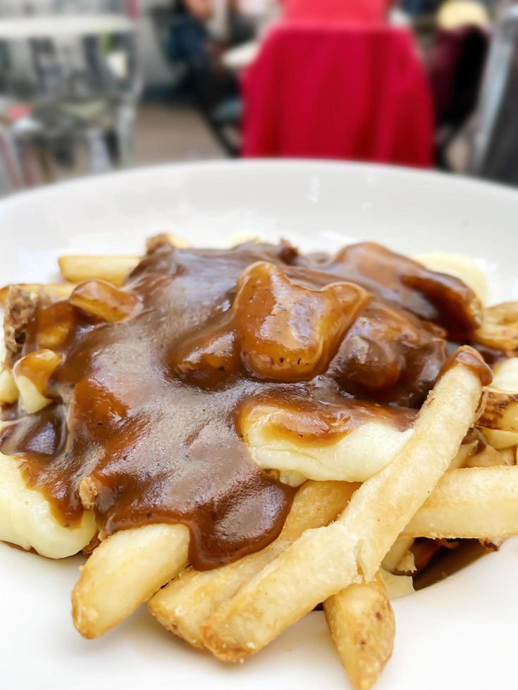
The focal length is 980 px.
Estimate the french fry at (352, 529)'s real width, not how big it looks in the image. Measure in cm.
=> 1.4 cm
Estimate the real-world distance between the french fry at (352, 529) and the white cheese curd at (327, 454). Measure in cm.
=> 2.0 cm
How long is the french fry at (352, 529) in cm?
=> 8.9 cm
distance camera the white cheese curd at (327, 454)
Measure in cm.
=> 24.3 cm
